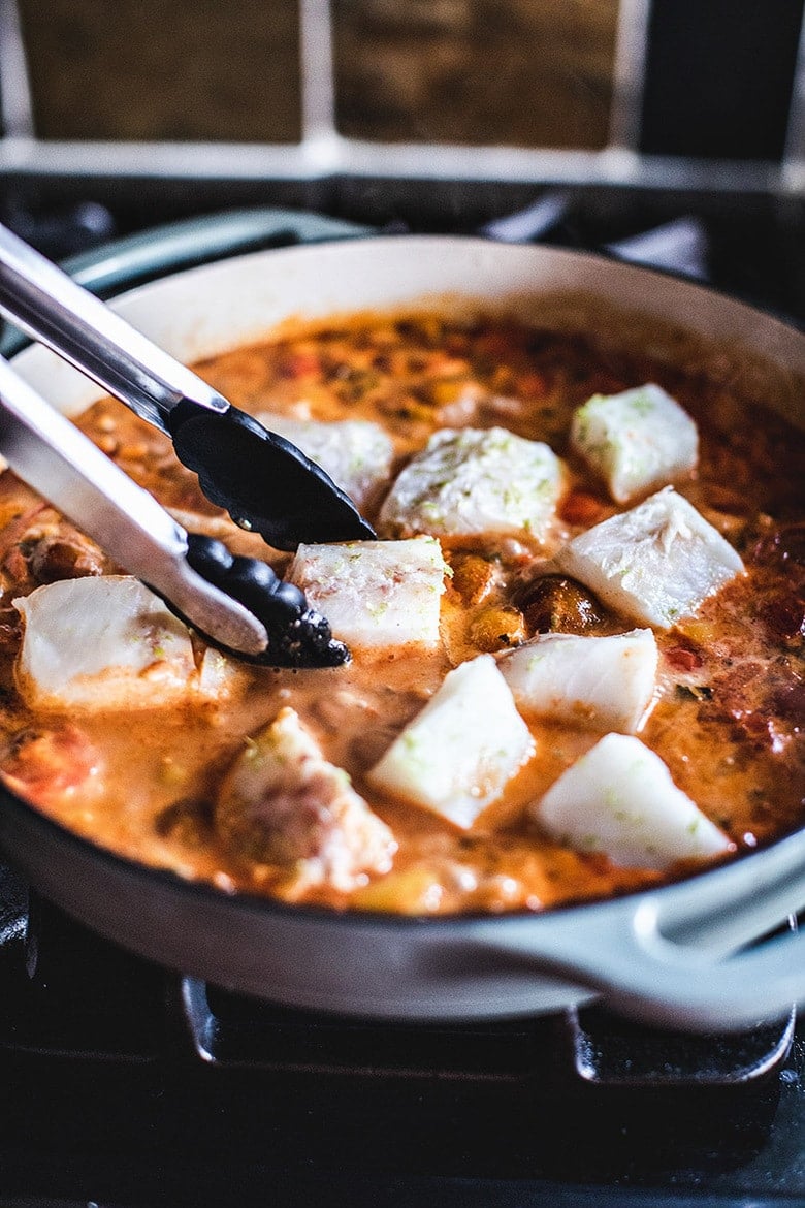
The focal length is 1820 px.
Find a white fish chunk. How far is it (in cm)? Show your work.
Pixel: (108, 647)
Endpoints: (24, 633), (229, 672)
Apparent size = sqrt((229 - 24)^2 + (672 - 633)^2) = 209 px
Real size ≈ 6.0 cm
Distance = focal length * real size / apparent size = 1820 * 6.0 / 209 = 52.2 cm
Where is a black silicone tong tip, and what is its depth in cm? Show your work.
Pixel: (262, 478)
Endpoints: (170, 416), (368, 539)
Apparent size = sqrt((368 - 170)^2 + (539 - 416)^2) = 233 px
Real size ≈ 7.1 cm
Distance = focal length * real size / apparent size = 1820 * 7.1 / 233 = 55.5 cm
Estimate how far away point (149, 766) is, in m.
0.512
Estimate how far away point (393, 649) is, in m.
0.549
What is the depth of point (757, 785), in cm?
51.4
